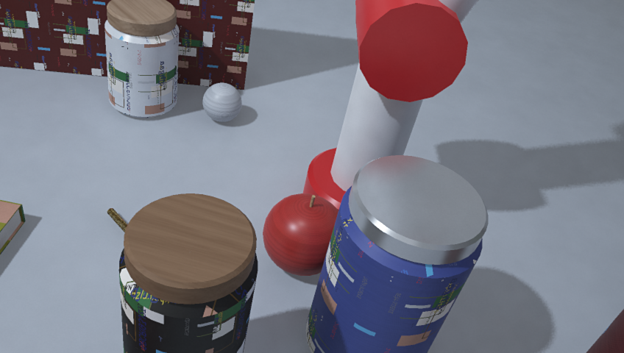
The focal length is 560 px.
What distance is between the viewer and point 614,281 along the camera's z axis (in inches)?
19.83

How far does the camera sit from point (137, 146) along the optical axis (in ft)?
1.735

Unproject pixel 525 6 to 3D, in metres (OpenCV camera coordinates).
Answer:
(0.395, -0.316, 1.038)

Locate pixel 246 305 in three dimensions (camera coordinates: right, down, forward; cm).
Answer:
(-3.3, 6.5, 28.3)

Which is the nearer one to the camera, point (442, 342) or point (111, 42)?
point (442, 342)

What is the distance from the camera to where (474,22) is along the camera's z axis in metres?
0.930

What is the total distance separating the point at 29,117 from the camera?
53.4 centimetres

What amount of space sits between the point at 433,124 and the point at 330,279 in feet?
1.191

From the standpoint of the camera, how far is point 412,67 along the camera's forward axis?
0.384 meters

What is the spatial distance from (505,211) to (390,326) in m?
0.276

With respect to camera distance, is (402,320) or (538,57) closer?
(402,320)

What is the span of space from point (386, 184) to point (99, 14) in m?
0.392

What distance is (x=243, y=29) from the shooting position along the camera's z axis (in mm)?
591

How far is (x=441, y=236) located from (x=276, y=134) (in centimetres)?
31.8

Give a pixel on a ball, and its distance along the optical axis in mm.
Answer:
[222,102], 556 mm

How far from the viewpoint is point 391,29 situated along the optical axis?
367 millimetres

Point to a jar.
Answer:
[187, 276]

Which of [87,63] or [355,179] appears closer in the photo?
[355,179]

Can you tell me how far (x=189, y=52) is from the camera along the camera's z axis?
60.1 centimetres
